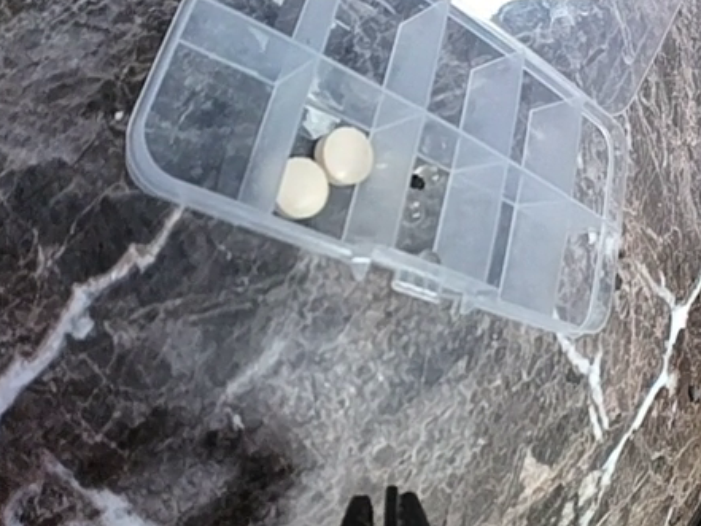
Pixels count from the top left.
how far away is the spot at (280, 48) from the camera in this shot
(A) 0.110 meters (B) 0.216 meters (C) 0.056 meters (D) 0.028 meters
(A)
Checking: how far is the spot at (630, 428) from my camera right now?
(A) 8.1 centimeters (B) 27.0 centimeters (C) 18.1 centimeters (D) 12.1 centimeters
(C)
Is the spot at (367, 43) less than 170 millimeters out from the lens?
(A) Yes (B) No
(A)
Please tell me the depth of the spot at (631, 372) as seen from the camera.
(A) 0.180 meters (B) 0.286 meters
(A)
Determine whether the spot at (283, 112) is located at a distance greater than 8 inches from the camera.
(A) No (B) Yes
(A)
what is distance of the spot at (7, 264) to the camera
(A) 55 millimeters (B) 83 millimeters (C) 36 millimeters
(B)
